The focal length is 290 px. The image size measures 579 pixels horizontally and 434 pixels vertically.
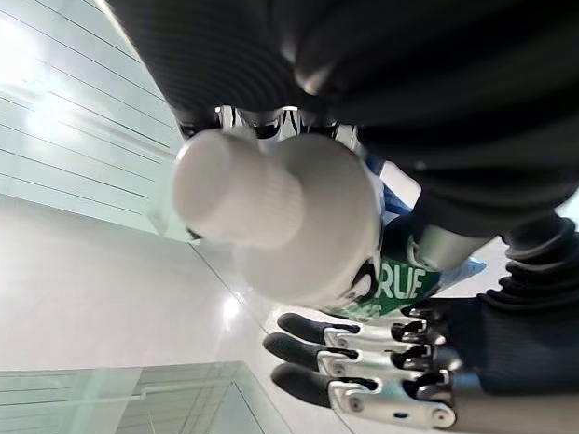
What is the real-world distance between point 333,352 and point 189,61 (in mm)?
178

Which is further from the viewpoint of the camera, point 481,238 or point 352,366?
point 352,366

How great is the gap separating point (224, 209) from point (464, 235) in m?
0.071

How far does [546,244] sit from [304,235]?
136mm

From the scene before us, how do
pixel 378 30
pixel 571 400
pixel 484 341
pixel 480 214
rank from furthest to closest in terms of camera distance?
pixel 484 341 → pixel 571 400 → pixel 480 214 → pixel 378 30

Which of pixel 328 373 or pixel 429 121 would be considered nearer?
pixel 429 121

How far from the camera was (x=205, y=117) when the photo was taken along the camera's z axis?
0.330 ft

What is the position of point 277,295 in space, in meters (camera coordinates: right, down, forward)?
(-0.004, 0.026, 0.094)

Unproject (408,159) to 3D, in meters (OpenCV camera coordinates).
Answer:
(0.028, -0.013, 0.068)

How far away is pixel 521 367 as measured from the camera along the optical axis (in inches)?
5.17

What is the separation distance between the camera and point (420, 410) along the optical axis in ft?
0.459

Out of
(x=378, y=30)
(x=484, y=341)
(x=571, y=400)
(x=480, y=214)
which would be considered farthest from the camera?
(x=484, y=341)

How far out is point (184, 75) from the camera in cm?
7.8

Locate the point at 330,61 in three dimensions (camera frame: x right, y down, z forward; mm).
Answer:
(8, -29, 57)

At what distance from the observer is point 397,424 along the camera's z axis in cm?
14.3

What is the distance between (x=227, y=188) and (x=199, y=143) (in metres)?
0.016

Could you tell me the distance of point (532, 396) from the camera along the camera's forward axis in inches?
4.85

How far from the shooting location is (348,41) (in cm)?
5.2

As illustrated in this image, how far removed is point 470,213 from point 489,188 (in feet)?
0.047

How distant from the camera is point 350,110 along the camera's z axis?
0.067 metres

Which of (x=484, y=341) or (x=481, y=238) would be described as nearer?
(x=481, y=238)

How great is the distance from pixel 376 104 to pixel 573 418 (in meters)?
0.149

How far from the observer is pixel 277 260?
0.300 feet
